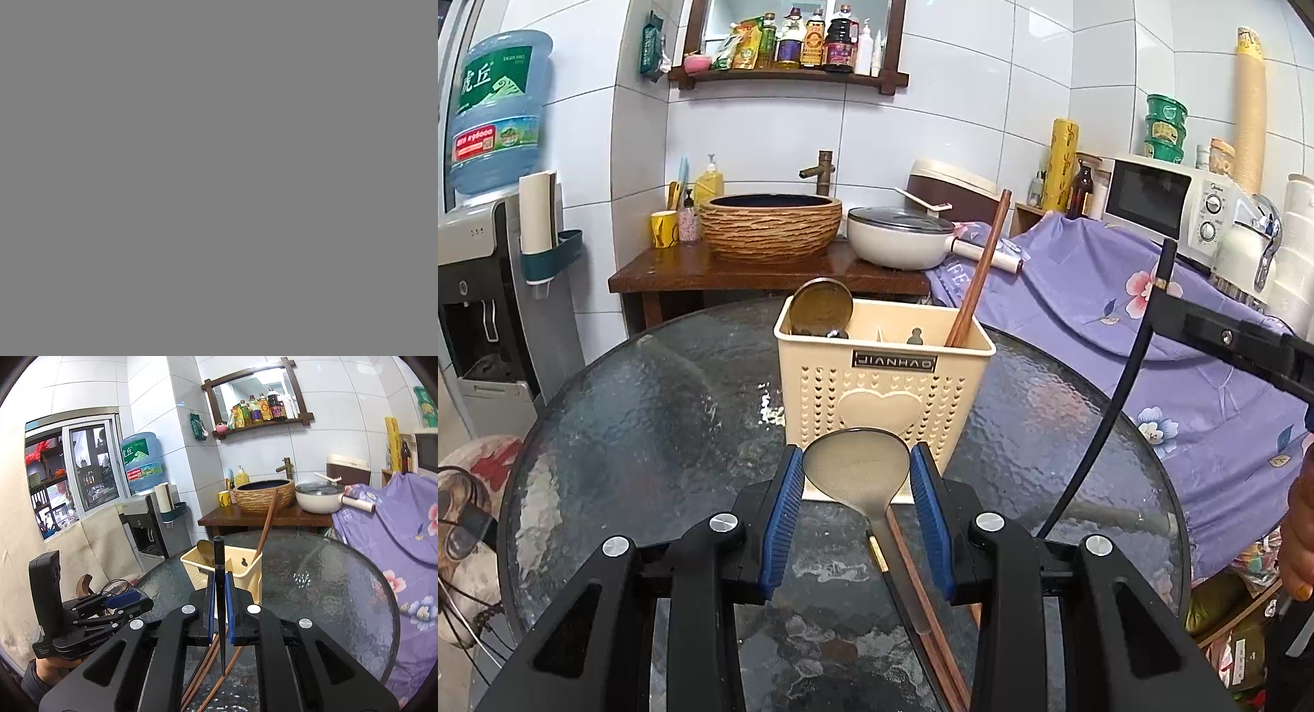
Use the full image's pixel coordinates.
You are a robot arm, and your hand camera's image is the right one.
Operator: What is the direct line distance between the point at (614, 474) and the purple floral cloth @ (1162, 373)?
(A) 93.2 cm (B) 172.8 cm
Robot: (A) 93.2 cm
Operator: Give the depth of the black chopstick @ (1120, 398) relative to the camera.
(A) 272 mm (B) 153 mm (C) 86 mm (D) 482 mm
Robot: (B) 153 mm
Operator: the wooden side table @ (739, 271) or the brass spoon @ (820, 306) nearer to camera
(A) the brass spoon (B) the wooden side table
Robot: (A) the brass spoon
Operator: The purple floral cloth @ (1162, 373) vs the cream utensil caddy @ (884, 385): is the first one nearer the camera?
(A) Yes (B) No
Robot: (B) No
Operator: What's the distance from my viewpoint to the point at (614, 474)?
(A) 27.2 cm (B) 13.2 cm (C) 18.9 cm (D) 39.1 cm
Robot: (A) 27.2 cm
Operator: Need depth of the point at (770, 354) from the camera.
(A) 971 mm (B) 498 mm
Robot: (B) 498 mm
